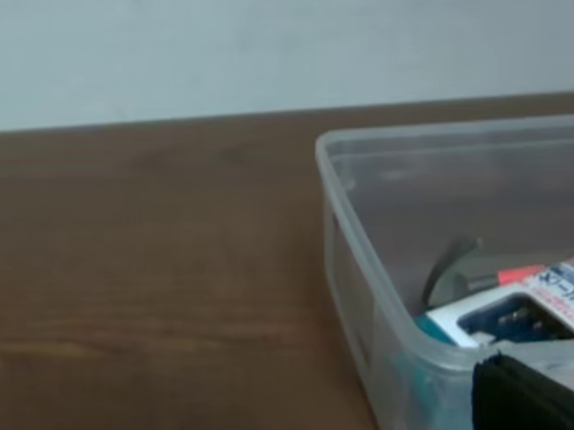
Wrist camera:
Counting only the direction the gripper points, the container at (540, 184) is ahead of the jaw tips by 10 inches.
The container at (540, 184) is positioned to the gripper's right.
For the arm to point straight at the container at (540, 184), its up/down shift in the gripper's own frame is 3 inches down.
